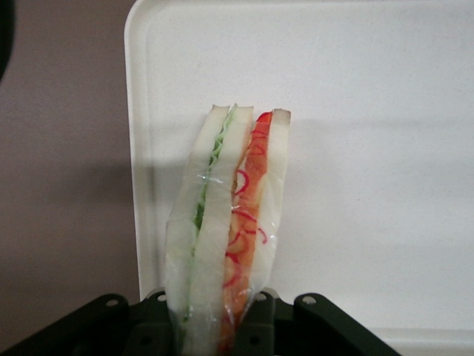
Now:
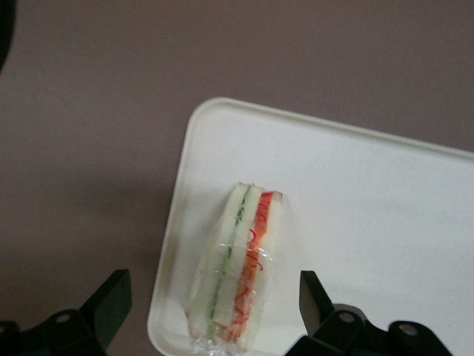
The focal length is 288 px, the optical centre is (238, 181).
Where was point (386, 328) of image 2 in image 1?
[467, 267]
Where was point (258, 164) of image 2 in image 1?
[239, 74]
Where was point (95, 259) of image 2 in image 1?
[58, 252]
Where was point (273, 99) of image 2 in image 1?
out of view
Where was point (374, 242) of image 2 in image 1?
[429, 150]
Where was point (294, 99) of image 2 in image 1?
out of view
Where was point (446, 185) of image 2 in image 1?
out of view
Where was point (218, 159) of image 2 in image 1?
[180, 81]
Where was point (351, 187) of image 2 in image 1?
[382, 77]
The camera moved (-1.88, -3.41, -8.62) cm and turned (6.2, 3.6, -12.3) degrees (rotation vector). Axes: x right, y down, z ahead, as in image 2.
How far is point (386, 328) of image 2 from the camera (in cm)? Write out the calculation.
Same point in image 1: (467, 267)
Lens distortion: small
With the camera's turn undone = (467, 267) rotated by (-6.2, -3.6, 12.3) degrees = (422, 343)
Disparity in x = 422 - 386 = 36 px
Pixels from centre = 422 - 238 = 184 px
Depth = (focal length × move right - pixels from centre × move ahead) / disparity = (288 × (-1.88) - 184 × (-8.62)) / 36 = (-541.44 - (-1586.08)) / 36 = 1044.64 / 36 = 29.0 cm
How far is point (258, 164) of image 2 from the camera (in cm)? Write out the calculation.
Same point in image 1: (239, 74)
Lens distortion: small
With the camera's turn undone = (239, 74) rotated by (-6.2, -3.6, 12.3) degrees = (240, 109)
Disparity in y = 109 - 164 = -55 px
Pixels from centre = 109 - 181 = -72 px
Depth = (focal length × move down - pixels from centre × move ahead) / disparity = (288 × (-3.41) - (-72) × (-8.62)) / (-55) = (-982.08 - 620.64) / (-55) = -1602.72 / (-55) = 29.1 cm
